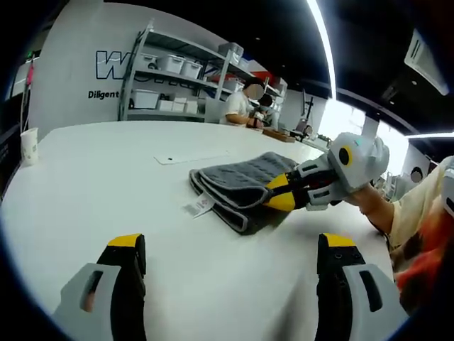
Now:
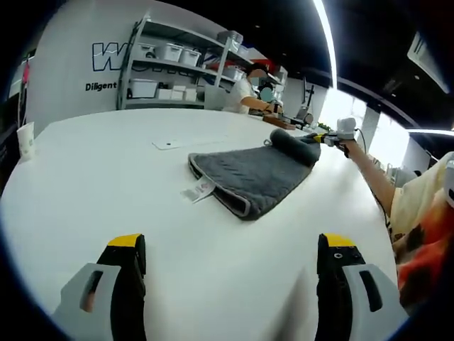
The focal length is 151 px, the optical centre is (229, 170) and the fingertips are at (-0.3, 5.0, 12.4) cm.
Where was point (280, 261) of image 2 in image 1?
[277, 272]
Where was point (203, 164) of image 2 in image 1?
[203, 180]
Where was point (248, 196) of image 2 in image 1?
[246, 212]
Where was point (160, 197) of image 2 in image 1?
[162, 212]
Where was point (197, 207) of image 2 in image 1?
[197, 222]
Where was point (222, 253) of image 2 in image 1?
[221, 265]
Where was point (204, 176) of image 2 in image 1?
[204, 193]
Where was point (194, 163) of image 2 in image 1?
[195, 179]
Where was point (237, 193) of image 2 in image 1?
[236, 209]
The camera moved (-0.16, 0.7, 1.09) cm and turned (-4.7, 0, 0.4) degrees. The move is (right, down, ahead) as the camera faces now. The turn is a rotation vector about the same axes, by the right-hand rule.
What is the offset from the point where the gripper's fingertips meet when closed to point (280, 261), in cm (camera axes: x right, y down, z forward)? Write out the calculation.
Match in image 1: (277, 272)
Lens distortion: too large to triangulate
Depth ≈ 13.3 cm
Right of the camera ≈ 5.5 cm
Down from the camera ≈ 9.8 cm
From the fingertips = (right, down, depth) − fingertips = (5.5, 9.8, 13.3) − (-0.3, 5.0, 12.4) = (5.8, 4.8, 0.9) cm
Between the fingers? no
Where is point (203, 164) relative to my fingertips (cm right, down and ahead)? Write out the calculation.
Match in image 1: (203, 180)
Lens distortion: small
Without the rotation = (203, 180) rotated by (4.7, 0, -0.4) degrees = (203, 168)
Parallax in y = 168 − 164 = 4 px, too small to triangulate
Depth ≈ 25.4 cm
Right of the camera = (x − centre x) × depth / focal length = (203 − 229) × 25.4 / 151 = -4.4 cm
Down from the camera = (y − centre y) × depth / focal length = (164 − 170) × 25.4 / 151 = -1.0 cm
From the fingertips = (right, down, depth) − fingertips = (-4.4, -1.0, 25.4) − (-0.3, 5.0, 12.4) = (-4.1, -6.0, 13.0) cm
Between the fingers? no
